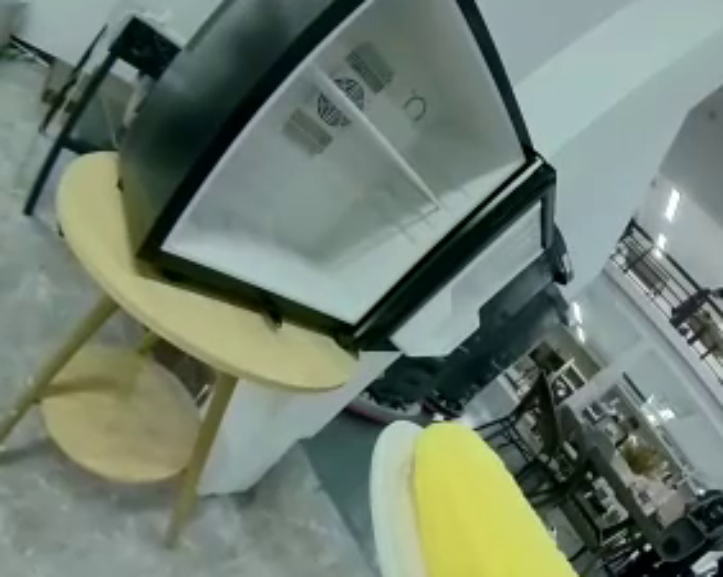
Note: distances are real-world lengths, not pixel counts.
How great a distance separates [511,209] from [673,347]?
6053mm

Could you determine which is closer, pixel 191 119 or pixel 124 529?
pixel 191 119

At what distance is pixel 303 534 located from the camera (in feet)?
3.258

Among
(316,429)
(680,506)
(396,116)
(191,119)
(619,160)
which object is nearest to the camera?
(191,119)

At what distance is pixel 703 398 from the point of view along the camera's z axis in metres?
4.242

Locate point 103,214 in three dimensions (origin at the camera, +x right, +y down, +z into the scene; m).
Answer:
(-0.343, -0.116, 0.505)

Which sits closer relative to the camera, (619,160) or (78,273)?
(619,160)

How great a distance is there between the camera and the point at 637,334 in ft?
16.423

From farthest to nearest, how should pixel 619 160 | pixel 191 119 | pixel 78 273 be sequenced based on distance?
1. pixel 78 273
2. pixel 619 160
3. pixel 191 119

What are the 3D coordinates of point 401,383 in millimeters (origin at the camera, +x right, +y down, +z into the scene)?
(154, 368, 1492)

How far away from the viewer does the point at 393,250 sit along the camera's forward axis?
28.54 inches

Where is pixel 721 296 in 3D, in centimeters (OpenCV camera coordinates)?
(545.7, -30.0, 464.2)

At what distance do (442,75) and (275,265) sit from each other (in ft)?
1.363

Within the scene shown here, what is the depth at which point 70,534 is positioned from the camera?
67.6 centimetres

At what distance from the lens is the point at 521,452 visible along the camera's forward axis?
1.972 meters

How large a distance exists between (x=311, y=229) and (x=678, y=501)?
2433 mm

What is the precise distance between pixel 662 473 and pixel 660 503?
25.9 centimetres

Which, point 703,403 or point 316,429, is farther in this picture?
point 703,403

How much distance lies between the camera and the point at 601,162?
2.861ft

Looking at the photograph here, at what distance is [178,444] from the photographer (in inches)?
31.32

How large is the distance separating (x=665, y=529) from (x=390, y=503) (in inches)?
98.78

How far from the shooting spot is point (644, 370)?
480.3 cm

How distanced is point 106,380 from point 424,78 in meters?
0.885
